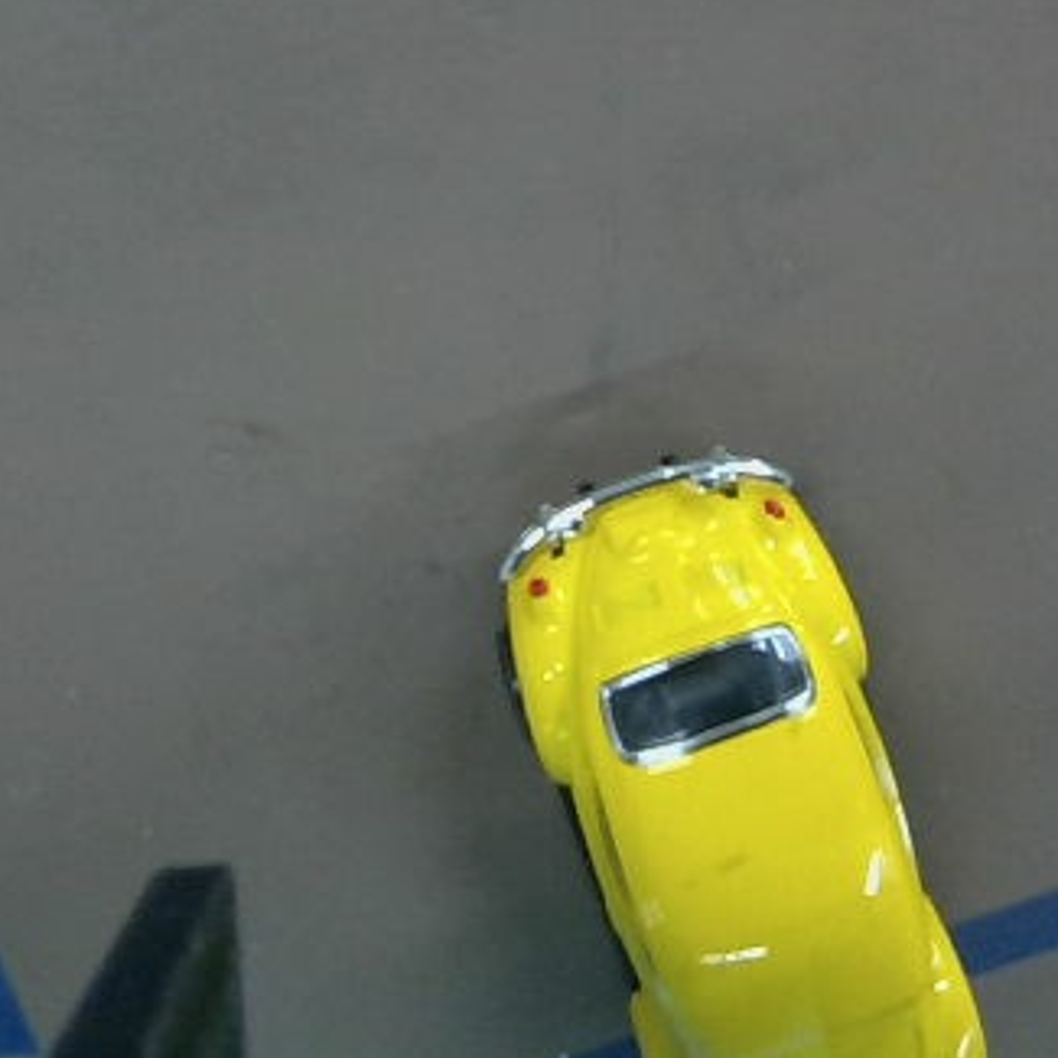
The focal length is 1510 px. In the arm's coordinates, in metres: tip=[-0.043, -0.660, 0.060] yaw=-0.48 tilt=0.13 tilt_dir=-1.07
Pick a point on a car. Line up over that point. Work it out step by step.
Car: pixel (682, 646)
Where the gripper would land: (652, 785)
Error right in the image: about 0.006 m
Error up in the image: about 0.015 m
Image right, in the arm's axes = (cos(yaw), sin(yaw)) = (cos(-0.48), sin(-0.48)) = (0.887, -0.462)
Image up, in the arm's axes = (-sin(yaw), cos(yaw)) = (0.462, 0.887)
Move = error right * image right + error up * image up = 0.006 * (0.887, -0.462) + 0.015 * (0.462, 0.887) = (0.012, 0.011) m
Target = tip + move = (-0.043, -0.660) + (0.012, 0.011) = (-0.031, -0.649) m
Length of the move = sqrt(0.012^2 + 0.011^2) = 0.016 m
Already lined up (within 0.02 m)? 0.016 < 0.02, so yes
